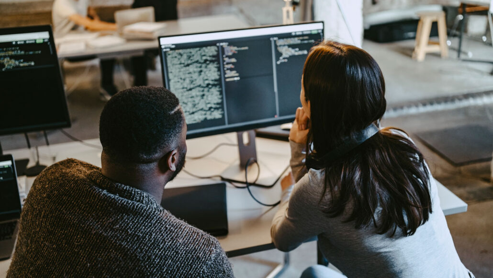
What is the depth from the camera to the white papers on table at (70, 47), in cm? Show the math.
Opposite edges: (57, 49), (86, 46)
True span across the view ≈ 21.2 cm
Span in pixels = √((86 - 57)² + (49 - 46)²) = 29 px
Focal length ≈ 420 px
Depth = focal length · true span / span in pixels = 420 · 21.2 / 29 = 307.0 cm
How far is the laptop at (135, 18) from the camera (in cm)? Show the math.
Opposite edges: (115, 23), (154, 14)
True span across the view ≈ 32.6 cm
Span in pixels = √((154 - 115)² + (23 - 14)²) = 40 px
Depth = focal length · true span / span in pixels = 420 · 32.6 / 40 = 342.3 cm
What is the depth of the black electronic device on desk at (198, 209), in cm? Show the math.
Opposite edges: (161, 204), (226, 204)
True span across the view ≈ 19.9 cm
Span in pixels = 226 - 161 = 65 px
Depth = focal length · true span / span in pixels = 420 · 19.9 / 65 = 128.6 cm
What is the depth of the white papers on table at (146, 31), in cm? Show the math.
Opposite edges: (121, 30), (163, 30)
True span across the view ≈ 32.7 cm
Span in pixels = 163 - 121 = 42 px
Depth = focal length · true span / span in pixels = 420 · 32.7 / 42 = 327.0 cm
